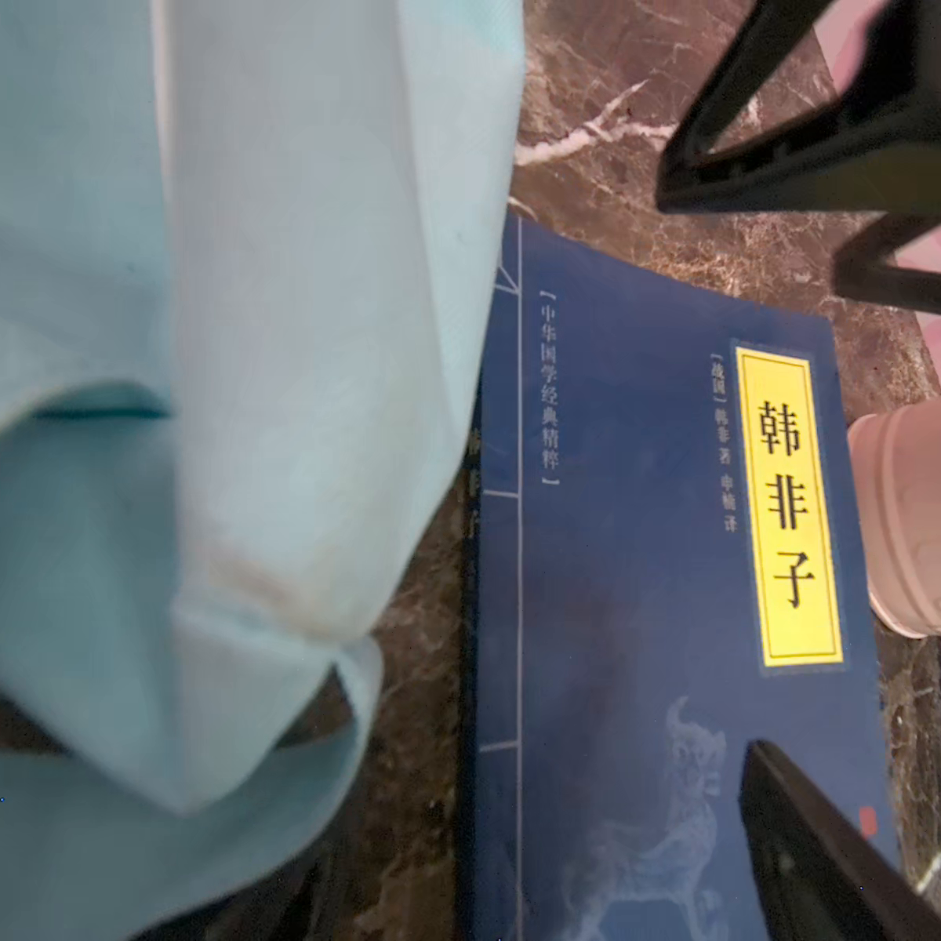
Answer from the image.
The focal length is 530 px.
Which side of the frame should the arm head for if it wants to touch the blue book: left or right? -> Right.
Moving sideways, through which edge could the blue book leave the frame only after the longer trip: right or left? -> Left.
